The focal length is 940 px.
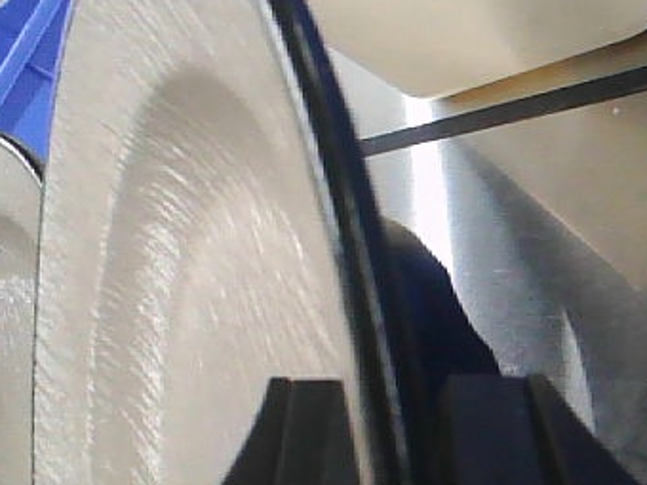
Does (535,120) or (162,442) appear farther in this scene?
(535,120)

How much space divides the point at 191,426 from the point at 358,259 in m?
0.126

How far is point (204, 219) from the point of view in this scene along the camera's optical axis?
0.200 metres

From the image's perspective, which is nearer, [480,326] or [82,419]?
[82,419]

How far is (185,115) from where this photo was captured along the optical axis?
19.0 centimetres

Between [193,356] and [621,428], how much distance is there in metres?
0.183

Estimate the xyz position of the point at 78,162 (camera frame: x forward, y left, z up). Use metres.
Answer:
(0.231, 0.058, 0.019)

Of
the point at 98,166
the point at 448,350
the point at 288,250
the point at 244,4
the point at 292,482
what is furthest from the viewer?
the point at 448,350

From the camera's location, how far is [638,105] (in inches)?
16.16

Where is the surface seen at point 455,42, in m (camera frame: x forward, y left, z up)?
(0.486, -0.069, 0.105)

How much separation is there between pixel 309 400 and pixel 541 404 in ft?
0.083

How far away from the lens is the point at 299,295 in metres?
0.163

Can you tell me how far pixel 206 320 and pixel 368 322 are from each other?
113 millimetres

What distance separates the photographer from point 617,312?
35.9 centimetres

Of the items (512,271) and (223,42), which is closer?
(223,42)

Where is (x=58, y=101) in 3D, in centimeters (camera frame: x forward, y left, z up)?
(23.1, 6.3, 3.4)

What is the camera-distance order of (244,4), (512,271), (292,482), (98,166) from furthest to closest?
(512,271) → (98,166) → (244,4) → (292,482)

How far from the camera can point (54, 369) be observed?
247 millimetres

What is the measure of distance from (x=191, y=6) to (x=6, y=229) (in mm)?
220

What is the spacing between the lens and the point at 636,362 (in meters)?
0.340

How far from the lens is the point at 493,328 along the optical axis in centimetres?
41.5

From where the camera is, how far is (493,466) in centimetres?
9.4

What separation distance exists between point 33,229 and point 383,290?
277 mm
